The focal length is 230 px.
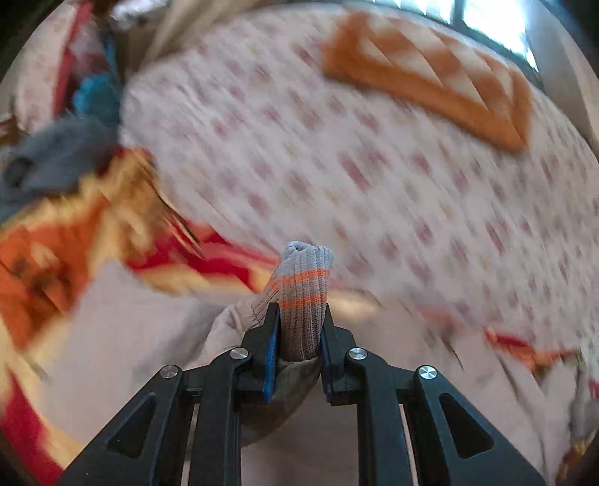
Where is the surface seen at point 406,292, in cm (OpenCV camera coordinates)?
(15.2, 6.0, 29.9)

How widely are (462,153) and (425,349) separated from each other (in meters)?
0.301

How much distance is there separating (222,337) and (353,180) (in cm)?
27.1

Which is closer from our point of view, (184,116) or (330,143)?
(330,143)

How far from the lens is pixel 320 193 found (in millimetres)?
318

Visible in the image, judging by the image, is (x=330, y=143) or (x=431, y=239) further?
(x=330, y=143)

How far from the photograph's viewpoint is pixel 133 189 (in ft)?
0.982

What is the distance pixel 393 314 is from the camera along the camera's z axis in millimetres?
249

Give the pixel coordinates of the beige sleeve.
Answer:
(240, 325)

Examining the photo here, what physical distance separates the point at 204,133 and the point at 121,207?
0.197 metres

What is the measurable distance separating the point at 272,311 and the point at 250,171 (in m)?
0.285

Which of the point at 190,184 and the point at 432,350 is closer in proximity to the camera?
the point at 432,350

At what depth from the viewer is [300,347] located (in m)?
0.098

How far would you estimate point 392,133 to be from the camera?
297 millimetres

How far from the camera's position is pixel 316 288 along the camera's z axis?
98 millimetres

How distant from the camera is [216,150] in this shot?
349mm

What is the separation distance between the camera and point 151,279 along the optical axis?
0.245 meters

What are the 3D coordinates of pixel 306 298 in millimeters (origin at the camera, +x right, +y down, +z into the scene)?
(3, 20, 97)
